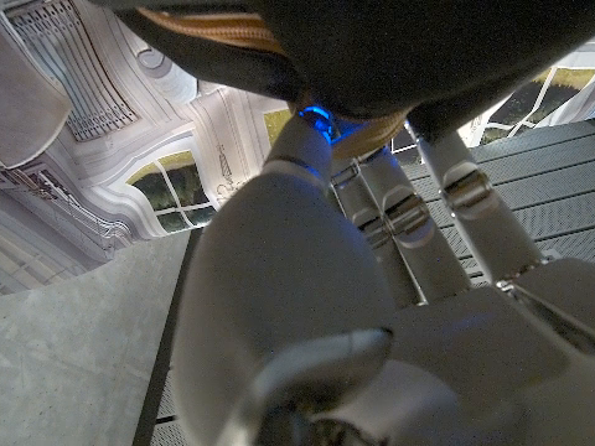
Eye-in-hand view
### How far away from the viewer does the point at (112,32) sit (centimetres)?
50.4

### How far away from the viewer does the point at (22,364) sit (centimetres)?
93.0

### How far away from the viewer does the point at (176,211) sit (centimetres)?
77.2

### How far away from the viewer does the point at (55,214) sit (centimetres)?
73.3

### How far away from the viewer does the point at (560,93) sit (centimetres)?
55.5

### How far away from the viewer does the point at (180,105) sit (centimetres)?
59.8

